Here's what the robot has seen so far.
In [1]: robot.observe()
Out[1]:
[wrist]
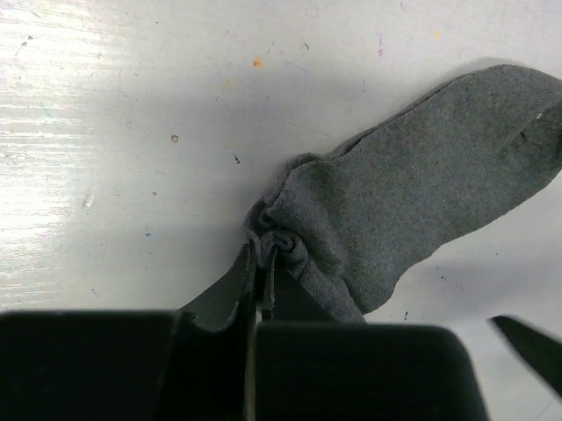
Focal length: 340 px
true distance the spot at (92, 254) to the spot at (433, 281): 18.8 cm
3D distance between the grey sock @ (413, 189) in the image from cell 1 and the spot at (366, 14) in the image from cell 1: 8.6 cm
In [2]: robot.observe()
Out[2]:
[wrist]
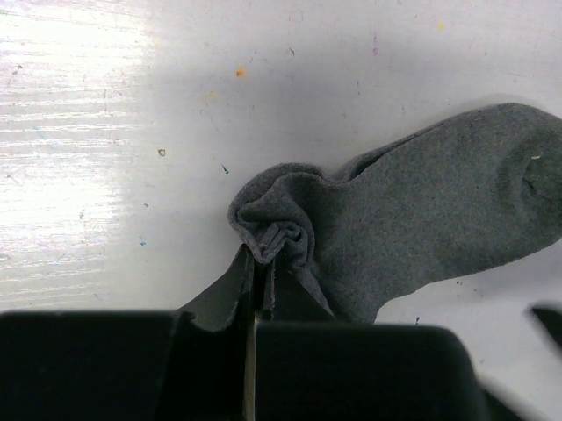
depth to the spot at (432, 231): 17.9 cm
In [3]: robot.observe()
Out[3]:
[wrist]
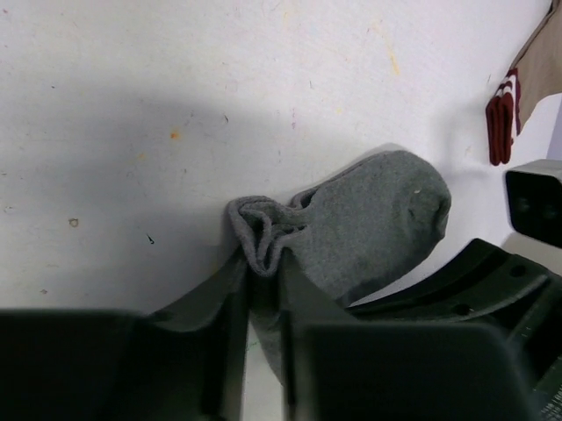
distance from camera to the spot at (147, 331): 3.8 cm
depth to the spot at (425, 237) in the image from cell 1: 19.4 cm
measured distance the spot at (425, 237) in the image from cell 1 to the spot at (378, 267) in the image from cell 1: 3.3 cm
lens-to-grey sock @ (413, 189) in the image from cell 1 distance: 17.9 cm
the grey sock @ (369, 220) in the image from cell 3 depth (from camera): 20.4 cm
